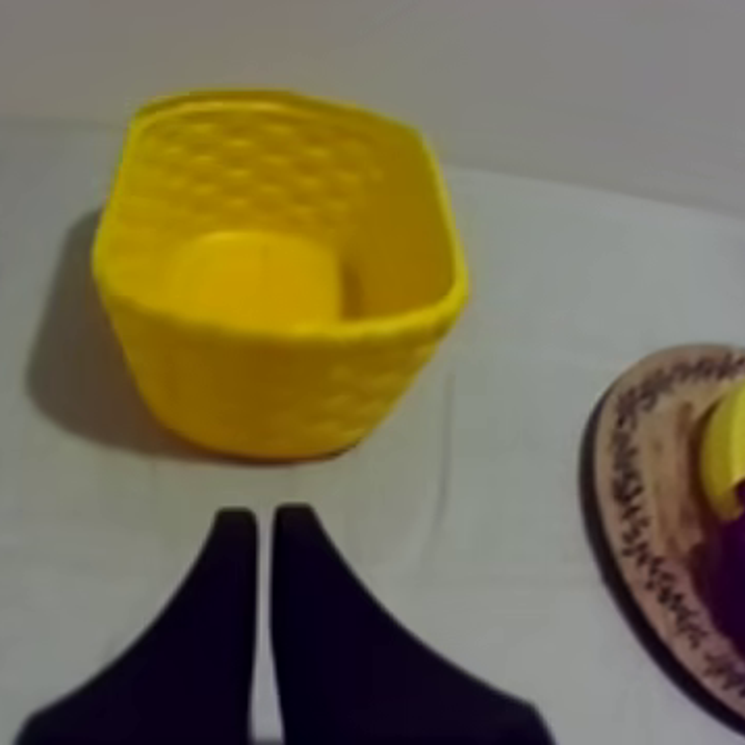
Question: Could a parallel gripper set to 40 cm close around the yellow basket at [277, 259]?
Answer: yes

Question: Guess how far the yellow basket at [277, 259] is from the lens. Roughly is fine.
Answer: Looks like 57 cm.

